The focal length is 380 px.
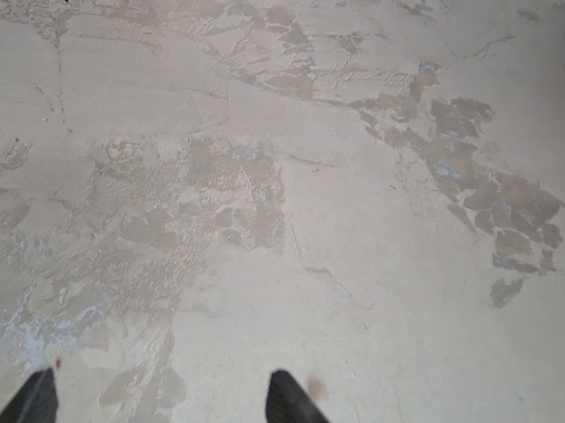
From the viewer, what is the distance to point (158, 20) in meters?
0.315

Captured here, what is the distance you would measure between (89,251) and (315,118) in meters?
0.206

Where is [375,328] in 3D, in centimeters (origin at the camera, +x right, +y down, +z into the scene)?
(5.3, 6.9, 28.5)

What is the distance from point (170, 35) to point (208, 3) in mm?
56

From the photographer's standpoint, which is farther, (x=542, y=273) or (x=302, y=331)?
(x=542, y=273)

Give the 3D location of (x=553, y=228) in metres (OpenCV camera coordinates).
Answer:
(0.194, 0.009, 0.374)

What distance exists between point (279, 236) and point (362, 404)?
0.103 meters

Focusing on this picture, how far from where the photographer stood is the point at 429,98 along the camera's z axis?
1.269ft

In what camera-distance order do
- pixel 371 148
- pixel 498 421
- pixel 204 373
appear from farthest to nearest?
pixel 371 148 → pixel 498 421 → pixel 204 373

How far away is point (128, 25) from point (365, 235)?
0.249m

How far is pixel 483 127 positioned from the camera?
39.4 centimetres

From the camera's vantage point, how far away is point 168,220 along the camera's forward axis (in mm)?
255

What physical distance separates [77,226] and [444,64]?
0.360m

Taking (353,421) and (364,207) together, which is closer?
(353,421)

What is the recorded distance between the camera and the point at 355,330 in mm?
280

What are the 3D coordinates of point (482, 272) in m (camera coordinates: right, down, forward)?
(0.131, 0.037, 0.333)

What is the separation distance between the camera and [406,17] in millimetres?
423

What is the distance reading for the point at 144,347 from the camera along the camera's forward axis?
222 millimetres

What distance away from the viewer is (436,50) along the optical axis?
1.367 ft

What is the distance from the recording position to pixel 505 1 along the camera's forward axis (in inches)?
19.06

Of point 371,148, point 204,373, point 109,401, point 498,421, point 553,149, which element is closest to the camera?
point 109,401

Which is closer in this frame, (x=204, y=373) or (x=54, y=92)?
(x=204, y=373)

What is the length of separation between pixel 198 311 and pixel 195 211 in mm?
63
